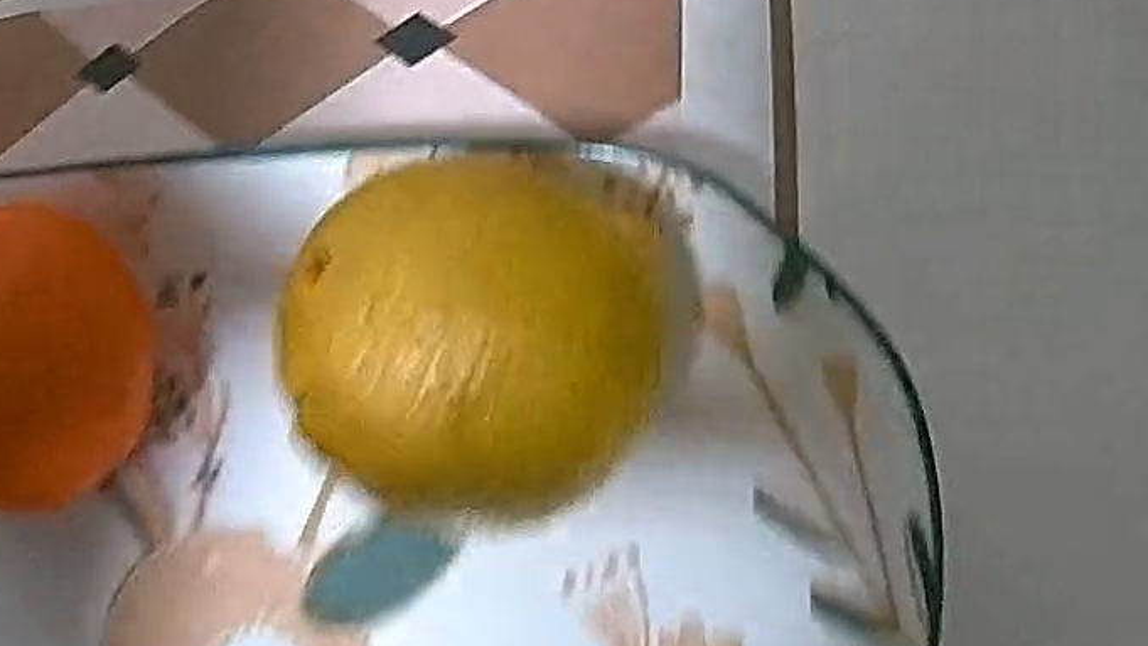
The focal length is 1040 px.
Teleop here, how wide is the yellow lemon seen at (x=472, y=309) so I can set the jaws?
5.9 cm wide.
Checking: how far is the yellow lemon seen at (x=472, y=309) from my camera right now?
Its depth is about 14.3 cm.
